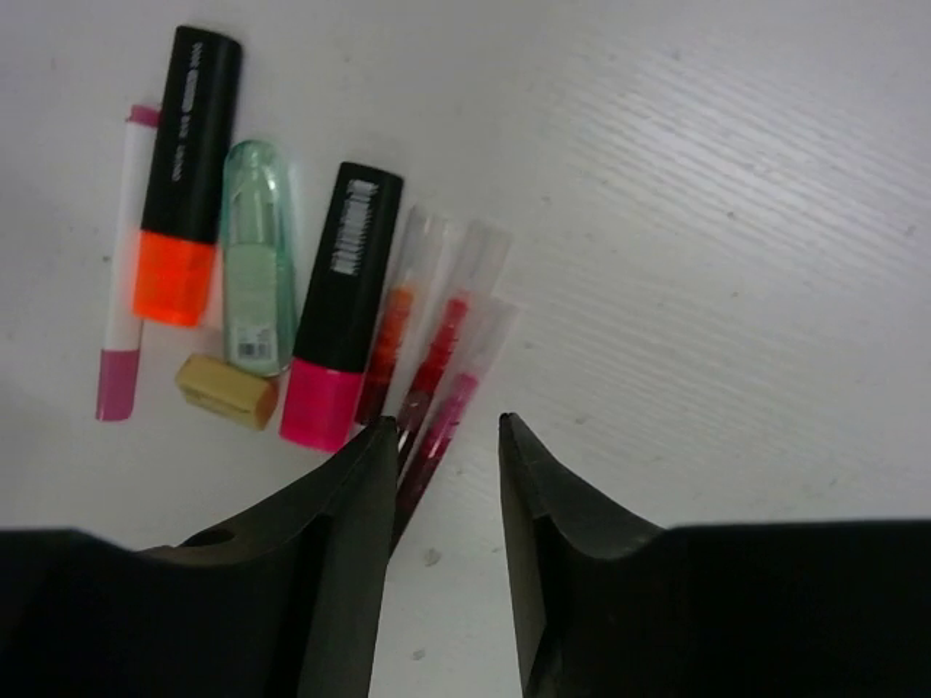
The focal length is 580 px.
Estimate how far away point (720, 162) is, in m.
0.196
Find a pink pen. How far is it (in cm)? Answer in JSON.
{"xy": [496, 320], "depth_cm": 21.3}
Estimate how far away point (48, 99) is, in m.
0.216
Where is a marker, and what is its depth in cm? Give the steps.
Pixel: (124, 327)
Opposite edges: (112, 420), (147, 106)
Size in pixels = sqrt((147 - 112)**2 + (420 - 106)**2) = 316 px
True size ~ 12.2 cm
Distance = focal length * true size / size in pixels = 580 * 12.2 / 316 = 22.4 cm
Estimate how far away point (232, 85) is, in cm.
20.1
